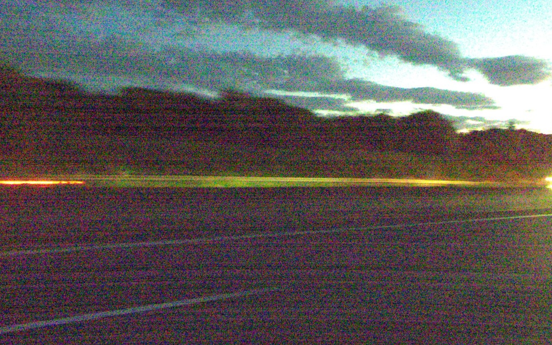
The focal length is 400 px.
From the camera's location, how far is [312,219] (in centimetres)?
1140

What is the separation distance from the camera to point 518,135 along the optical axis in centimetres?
6452

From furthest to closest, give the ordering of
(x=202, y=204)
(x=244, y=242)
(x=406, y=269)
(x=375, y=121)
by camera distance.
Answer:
(x=375, y=121)
(x=202, y=204)
(x=244, y=242)
(x=406, y=269)

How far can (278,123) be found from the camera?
45.9 m

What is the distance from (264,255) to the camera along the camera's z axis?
693 centimetres

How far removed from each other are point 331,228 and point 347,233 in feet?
2.19

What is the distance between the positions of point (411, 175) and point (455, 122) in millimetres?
15733

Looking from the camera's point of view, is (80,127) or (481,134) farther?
(481,134)

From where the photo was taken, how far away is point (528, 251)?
7976 millimetres

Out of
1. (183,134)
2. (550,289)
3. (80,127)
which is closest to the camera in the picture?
(550,289)

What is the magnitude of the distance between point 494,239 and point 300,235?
15.1 feet

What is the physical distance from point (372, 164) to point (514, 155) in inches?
1210

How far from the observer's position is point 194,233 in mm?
8934

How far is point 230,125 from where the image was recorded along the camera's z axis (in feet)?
144

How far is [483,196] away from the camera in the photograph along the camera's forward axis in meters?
16.5

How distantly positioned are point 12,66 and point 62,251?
3020 cm

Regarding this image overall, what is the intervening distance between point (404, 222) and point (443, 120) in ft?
164

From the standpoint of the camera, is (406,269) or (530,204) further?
(530,204)

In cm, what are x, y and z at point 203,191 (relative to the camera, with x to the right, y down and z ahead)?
(-202, 52, 1123)

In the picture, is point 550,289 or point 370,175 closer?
point 550,289

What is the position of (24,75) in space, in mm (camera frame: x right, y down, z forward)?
(-20255, -7511, 32406)

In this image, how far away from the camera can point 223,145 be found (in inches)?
1566

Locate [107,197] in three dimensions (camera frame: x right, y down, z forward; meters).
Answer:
(-3.67, 0.53, 8.72)
